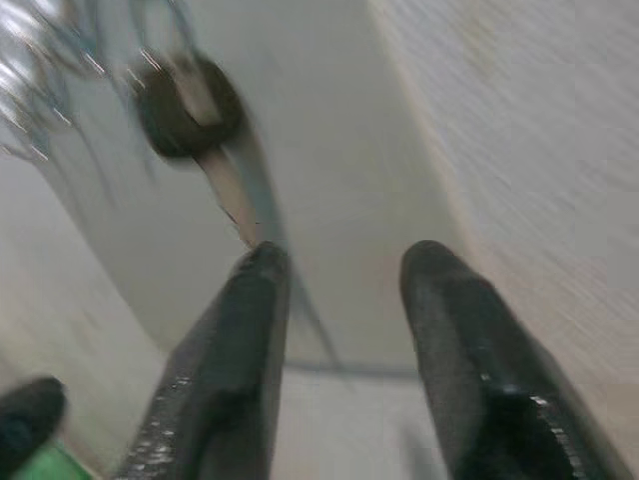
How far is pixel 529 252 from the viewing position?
0.334ft

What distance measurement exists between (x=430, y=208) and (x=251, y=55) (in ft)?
0.228

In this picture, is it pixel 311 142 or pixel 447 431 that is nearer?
pixel 447 431

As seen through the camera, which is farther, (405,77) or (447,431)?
(405,77)

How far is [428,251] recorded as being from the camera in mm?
108

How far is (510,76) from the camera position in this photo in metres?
0.087

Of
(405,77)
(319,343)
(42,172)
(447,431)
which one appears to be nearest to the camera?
(447,431)

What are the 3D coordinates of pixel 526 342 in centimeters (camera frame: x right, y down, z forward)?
(3.5, 1.8, 6.7)

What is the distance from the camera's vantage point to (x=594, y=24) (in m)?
0.074

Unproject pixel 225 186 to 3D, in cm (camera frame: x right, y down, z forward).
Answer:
(-3.4, -1.7, 14.6)

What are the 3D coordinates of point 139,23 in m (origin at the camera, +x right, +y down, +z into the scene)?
(-0.065, -0.076, 0.145)

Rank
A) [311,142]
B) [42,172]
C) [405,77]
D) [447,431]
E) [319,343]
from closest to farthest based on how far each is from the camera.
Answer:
1. [447,431]
2. [405,77]
3. [311,142]
4. [319,343]
5. [42,172]

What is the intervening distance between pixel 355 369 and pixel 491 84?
0.121 m

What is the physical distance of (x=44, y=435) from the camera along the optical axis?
0.144 metres

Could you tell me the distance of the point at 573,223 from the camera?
9.3 cm

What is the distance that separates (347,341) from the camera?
6.32 inches

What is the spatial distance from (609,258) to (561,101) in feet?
0.124

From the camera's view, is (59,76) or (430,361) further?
(59,76)

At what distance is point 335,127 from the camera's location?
0.378 ft

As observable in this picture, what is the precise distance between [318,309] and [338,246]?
3.7 centimetres

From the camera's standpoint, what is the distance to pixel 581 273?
0.318 ft

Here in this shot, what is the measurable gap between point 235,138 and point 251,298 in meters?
0.085

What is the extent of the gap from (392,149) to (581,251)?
0.052 meters
